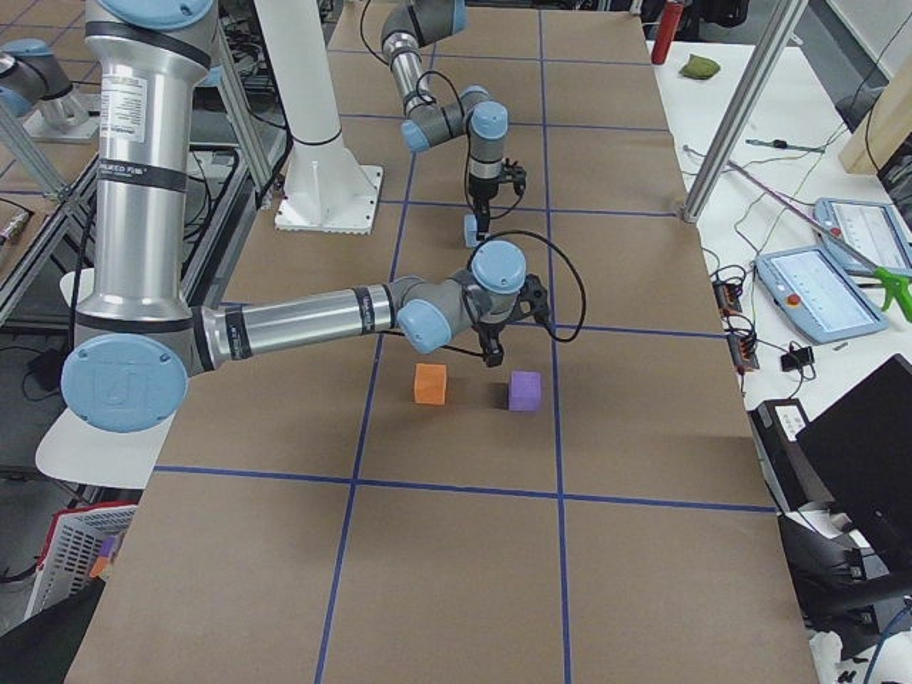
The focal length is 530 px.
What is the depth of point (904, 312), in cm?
132.9
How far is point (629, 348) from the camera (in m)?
1.197
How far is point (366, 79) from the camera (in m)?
1.855
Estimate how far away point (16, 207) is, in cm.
148.5
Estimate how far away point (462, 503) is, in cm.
99.5
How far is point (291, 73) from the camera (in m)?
1.122
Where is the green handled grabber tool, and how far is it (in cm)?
(898, 284), 132.1 cm
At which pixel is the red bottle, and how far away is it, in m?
(670, 22), 1.970 m
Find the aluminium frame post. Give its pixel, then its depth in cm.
(775, 40), 103.6 cm
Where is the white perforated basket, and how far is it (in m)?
(76, 536), 1.634 m
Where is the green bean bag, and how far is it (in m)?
(697, 67), 2.043 m
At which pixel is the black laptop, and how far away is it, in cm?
(859, 451), 87.2 cm
